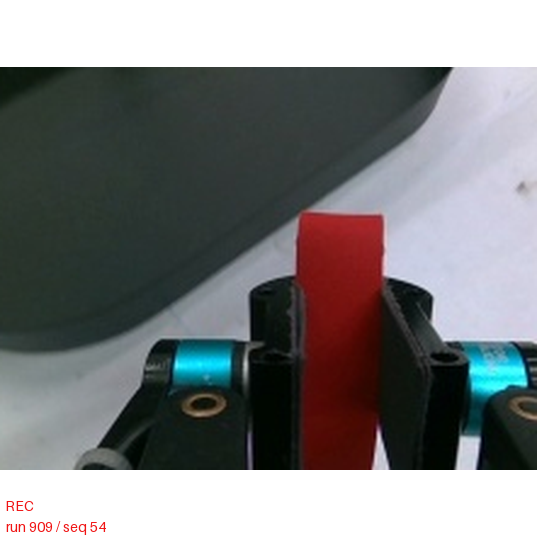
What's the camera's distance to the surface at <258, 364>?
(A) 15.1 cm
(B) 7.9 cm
B
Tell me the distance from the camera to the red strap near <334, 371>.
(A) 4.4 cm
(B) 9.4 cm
B
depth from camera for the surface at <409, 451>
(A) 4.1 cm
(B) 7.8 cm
B
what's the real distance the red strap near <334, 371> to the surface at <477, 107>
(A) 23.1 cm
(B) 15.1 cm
A
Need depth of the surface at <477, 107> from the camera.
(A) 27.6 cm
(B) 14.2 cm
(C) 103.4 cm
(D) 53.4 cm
A
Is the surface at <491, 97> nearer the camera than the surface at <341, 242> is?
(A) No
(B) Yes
A
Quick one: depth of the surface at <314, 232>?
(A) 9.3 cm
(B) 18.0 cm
A
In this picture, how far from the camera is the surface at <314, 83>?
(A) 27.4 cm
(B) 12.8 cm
A
